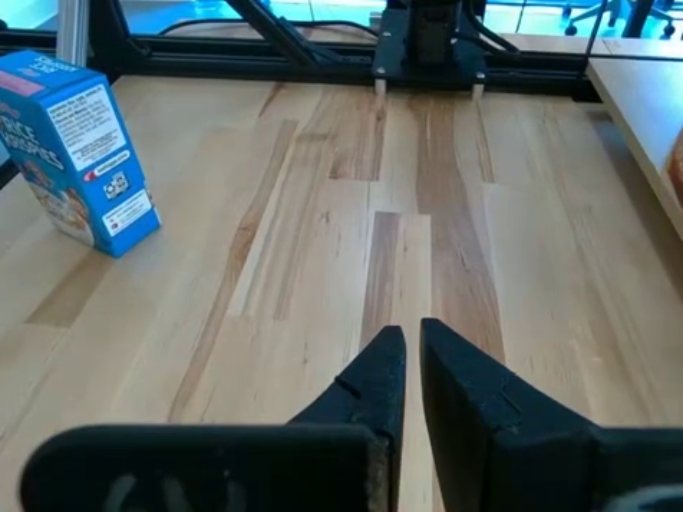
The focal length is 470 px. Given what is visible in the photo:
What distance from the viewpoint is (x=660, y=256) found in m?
0.331

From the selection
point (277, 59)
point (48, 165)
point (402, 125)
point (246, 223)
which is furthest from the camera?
point (277, 59)

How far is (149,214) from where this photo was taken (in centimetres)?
35.3

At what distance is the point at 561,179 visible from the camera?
1.313ft

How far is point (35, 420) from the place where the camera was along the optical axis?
0.847ft

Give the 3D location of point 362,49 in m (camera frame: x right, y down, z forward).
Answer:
(0.025, -0.247, 0.554)

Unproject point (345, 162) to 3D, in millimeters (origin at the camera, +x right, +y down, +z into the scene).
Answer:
(4, -85, 425)

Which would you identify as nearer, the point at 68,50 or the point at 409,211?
the point at 409,211

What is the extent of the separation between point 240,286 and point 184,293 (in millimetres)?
37

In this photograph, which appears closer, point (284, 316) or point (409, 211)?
point (284, 316)

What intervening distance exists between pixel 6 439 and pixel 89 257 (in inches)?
5.29

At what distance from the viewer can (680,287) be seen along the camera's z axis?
309 mm

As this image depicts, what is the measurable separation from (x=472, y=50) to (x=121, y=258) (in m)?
0.428

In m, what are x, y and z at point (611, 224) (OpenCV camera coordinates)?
(0.215, -0.025, 0.357)

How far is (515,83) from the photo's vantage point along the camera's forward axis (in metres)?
0.509

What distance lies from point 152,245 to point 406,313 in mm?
195

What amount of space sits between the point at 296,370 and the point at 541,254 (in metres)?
0.197

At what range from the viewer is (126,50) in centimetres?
54.2

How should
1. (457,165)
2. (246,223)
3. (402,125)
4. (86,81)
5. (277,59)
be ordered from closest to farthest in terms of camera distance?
1. (86,81)
2. (246,223)
3. (457,165)
4. (402,125)
5. (277,59)

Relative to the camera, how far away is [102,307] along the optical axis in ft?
1.025

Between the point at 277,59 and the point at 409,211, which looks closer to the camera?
the point at 409,211

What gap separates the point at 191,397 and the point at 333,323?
0.093 metres

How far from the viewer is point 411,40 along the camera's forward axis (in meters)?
0.500
